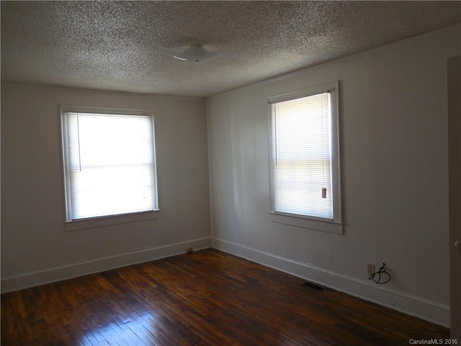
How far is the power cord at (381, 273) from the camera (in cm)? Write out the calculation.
Opposite edges: (368, 279), (385, 263)
Physical size ~ 21.8 cm
Size in pixels = sqrt((385 - 368)**2 + (279 - 263)**2) = 23 px
Focal length ~ 330 px
Depth = focal length * physical size / size in pixels = 330 * 21.8 / 23 = 312.8 cm
